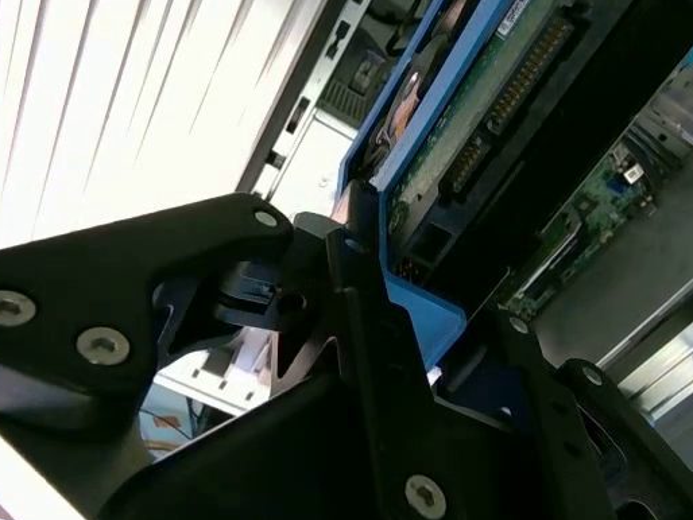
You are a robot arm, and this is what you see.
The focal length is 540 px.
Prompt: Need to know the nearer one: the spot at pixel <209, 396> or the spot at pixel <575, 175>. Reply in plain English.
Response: It looks like the spot at pixel <575, 175> is nearer.

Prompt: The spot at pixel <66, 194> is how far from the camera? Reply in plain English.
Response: The camera is 600 millimeters from the spot at pixel <66, 194>.

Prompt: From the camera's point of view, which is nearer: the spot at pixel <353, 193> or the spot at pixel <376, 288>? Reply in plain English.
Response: The spot at pixel <376, 288> is closer to the camera.

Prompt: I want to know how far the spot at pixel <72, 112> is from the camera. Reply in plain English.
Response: Around 548 millimeters.

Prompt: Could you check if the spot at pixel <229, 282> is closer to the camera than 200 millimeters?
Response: Yep

